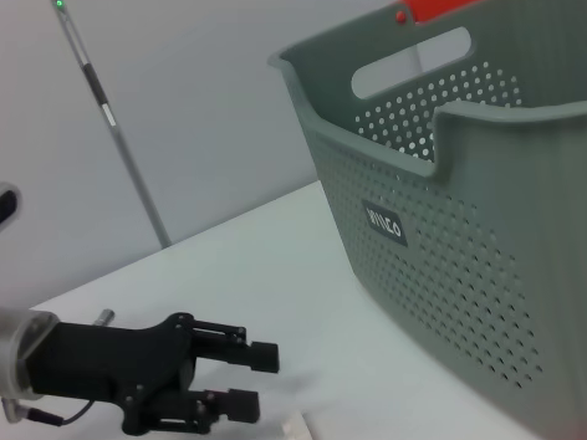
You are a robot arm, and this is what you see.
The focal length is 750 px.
### At which pixel can you see the white block, and how far away, in meters?
(x=299, y=434), 0.485 m

### Give the pixel coordinates of the bin.
(x=545, y=234)

